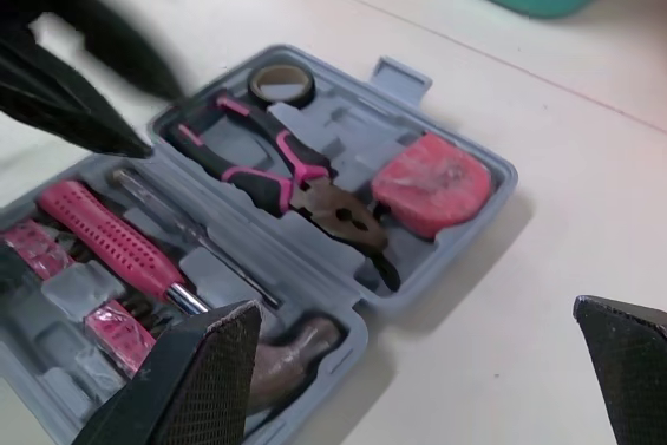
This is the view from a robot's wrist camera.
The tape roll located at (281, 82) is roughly 4.4 centimeters across.
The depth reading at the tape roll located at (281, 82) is 31.1 centimeters.
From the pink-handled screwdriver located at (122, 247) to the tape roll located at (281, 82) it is 15.6 centimeters.
